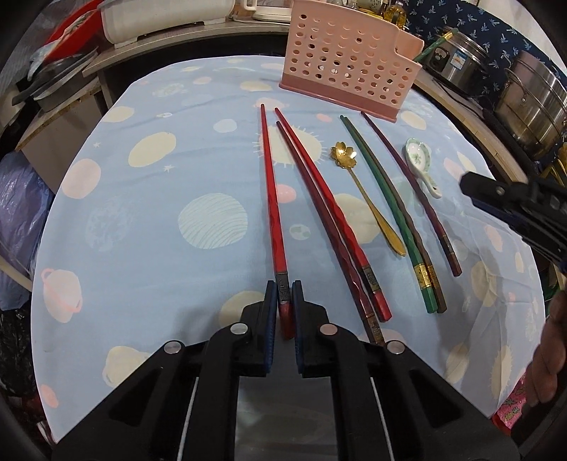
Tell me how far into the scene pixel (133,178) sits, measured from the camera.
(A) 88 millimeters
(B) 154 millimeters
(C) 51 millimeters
B
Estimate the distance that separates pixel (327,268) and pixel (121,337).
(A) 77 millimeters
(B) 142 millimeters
B
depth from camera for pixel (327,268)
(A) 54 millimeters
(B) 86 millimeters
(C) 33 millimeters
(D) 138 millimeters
D
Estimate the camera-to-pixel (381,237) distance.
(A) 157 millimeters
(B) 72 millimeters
A
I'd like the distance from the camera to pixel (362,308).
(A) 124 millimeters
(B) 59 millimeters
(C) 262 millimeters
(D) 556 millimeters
A
